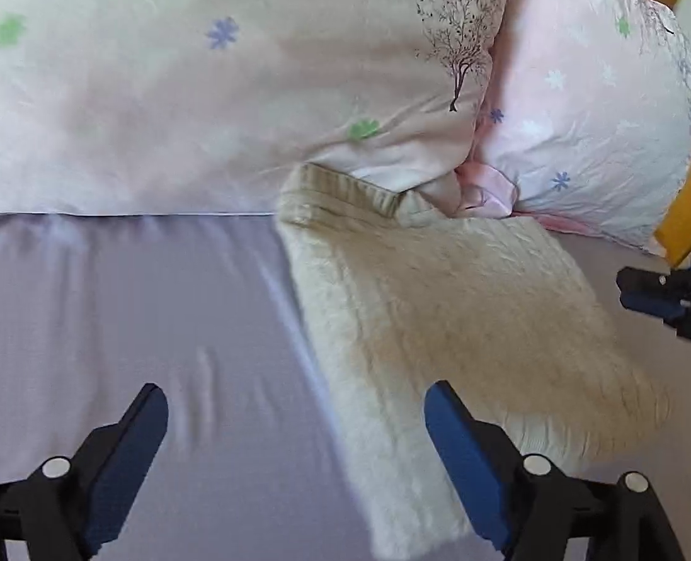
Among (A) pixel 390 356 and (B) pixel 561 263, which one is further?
(B) pixel 561 263

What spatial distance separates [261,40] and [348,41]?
0.055 metres

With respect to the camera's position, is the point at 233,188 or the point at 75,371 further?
the point at 233,188

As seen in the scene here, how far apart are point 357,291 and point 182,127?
0.450ft

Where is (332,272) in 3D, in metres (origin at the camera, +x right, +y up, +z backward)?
(-0.006, 0.004, -0.198)

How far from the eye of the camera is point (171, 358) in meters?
0.182

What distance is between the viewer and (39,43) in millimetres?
131

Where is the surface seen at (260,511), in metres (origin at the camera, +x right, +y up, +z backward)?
(-0.036, -0.106, -0.152)

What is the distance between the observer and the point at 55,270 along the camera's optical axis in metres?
0.192

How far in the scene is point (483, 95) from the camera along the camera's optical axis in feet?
0.942

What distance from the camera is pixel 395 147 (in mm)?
264

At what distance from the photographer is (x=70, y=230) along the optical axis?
0.700ft

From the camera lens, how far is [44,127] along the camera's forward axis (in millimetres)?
159

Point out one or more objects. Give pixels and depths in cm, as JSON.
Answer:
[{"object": "lavender bed sheet", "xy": [60, 332], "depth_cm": 17.1}, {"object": "floral pillow", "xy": [186, 48], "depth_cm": 17.2}, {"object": "pink pillow", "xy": [589, 86], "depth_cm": 27.2}]

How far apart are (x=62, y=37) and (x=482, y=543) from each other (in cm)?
36.2

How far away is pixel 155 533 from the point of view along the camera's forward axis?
12.8cm

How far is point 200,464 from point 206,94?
0.197m

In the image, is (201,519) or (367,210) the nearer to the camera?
(201,519)
